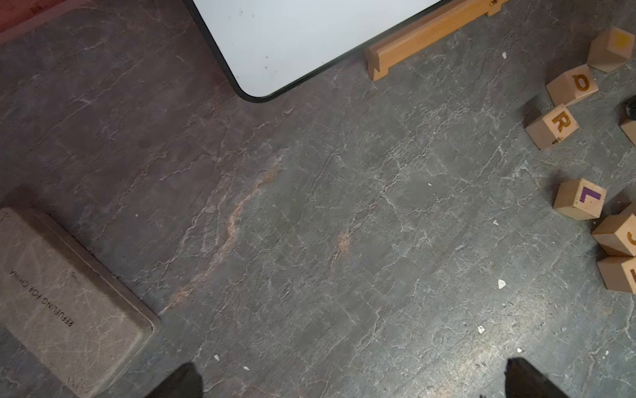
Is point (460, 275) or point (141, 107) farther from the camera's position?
point (141, 107)

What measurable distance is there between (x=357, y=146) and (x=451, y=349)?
21.5 centimetres

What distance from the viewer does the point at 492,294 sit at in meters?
0.300

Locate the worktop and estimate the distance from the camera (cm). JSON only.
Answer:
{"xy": [345, 213], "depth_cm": 31.7}

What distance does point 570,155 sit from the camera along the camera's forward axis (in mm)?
317

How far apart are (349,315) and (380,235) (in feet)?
0.263

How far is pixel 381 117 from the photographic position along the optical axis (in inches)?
13.00

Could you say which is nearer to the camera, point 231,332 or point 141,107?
point 231,332

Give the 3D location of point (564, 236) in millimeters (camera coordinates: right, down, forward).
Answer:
(267, 39, 305)

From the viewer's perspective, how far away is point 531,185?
0.314 meters

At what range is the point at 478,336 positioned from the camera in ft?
0.969

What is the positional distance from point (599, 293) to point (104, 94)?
0.550 m

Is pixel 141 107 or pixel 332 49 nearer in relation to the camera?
pixel 332 49

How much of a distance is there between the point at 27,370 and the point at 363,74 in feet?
1.352

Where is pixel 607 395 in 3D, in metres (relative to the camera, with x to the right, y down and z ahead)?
(0.296, 0.188, 0.282)

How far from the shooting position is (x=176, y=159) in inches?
13.05

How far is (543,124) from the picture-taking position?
0.973ft

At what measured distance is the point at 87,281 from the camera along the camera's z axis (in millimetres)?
284
